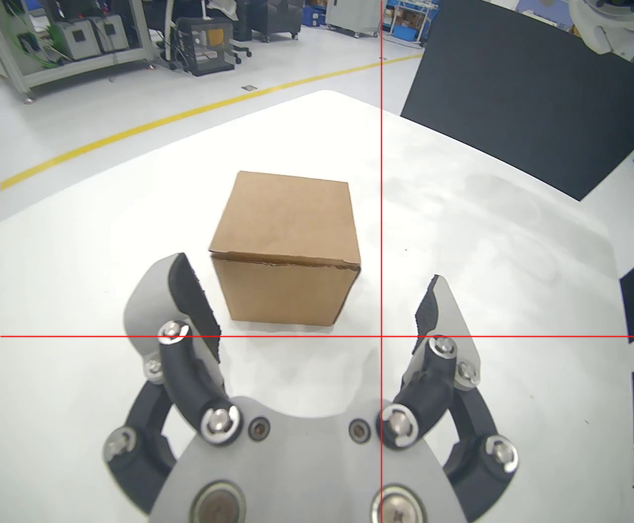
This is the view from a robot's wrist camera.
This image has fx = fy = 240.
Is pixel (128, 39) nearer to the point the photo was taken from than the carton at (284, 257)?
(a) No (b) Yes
a
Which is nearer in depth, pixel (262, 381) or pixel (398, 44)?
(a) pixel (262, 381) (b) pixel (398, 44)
a
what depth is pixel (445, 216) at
0.3 m
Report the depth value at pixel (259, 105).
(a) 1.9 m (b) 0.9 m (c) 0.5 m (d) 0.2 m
a
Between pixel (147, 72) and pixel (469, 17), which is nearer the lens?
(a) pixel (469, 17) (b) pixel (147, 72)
a
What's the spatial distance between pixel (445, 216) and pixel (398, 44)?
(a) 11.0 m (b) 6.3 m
b
